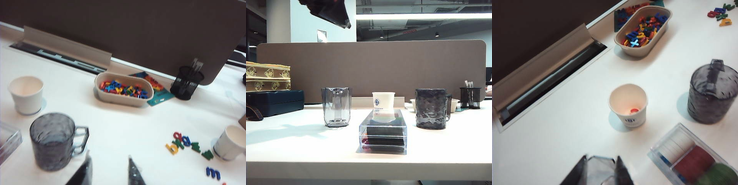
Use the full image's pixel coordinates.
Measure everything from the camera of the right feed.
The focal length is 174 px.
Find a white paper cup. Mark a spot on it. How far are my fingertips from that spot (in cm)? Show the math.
Where the fingertips would meet: at (601, 163), depth ≈ 9.5 cm
White paper cup: at (628, 104), depth ≈ 37.3 cm
Ahead = object depth - fingertip depth = 37.3 - 9.5 = 27.8 cm
Right of the fingertips ≈ 3.1 cm
Down from the fingertips ≈ -1.4 cm
Total distance = √(ahead² + right² + down²) = √(27.8² + 3.1² + (-1.4)²) = 28.0 cm
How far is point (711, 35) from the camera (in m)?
0.479
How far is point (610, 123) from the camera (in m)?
0.398
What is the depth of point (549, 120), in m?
0.443
